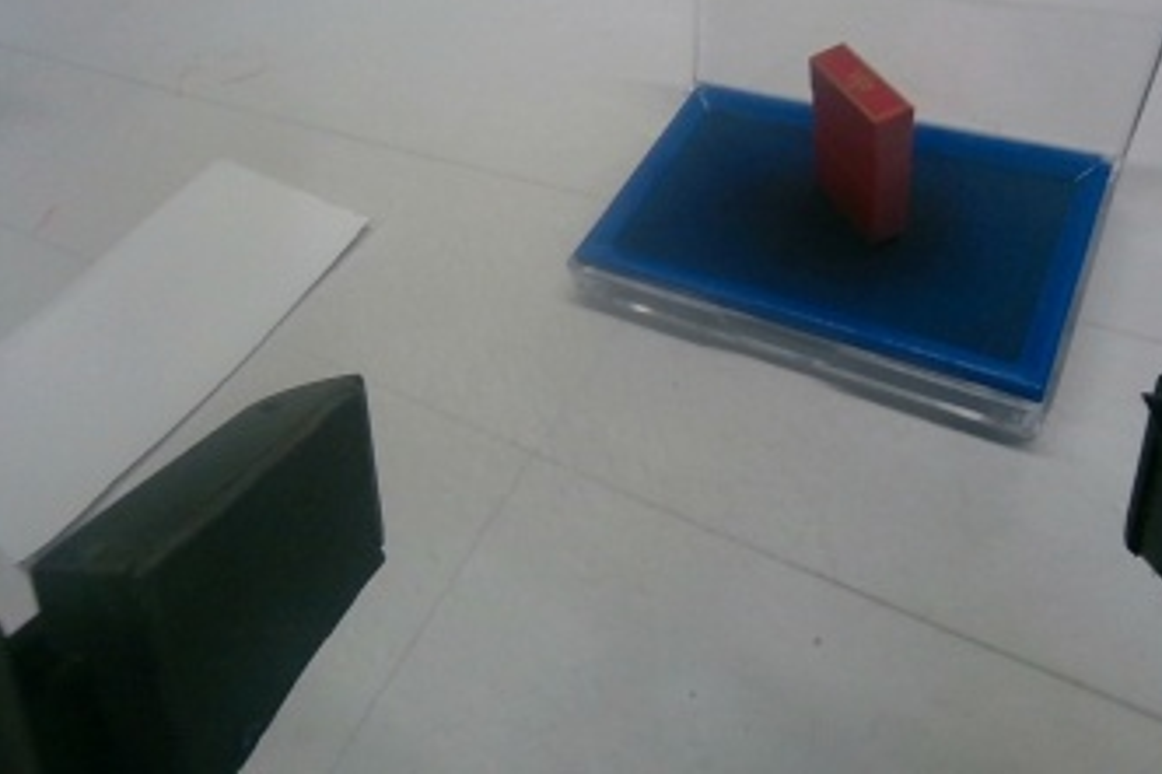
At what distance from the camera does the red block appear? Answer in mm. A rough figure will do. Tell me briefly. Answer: 182 millimetres, roughly.
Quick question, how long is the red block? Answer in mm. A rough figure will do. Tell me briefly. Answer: Around 47 millimetres long.
